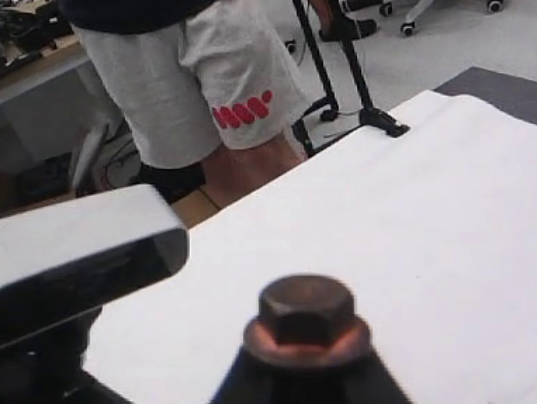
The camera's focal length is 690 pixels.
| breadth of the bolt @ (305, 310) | 15 mm |
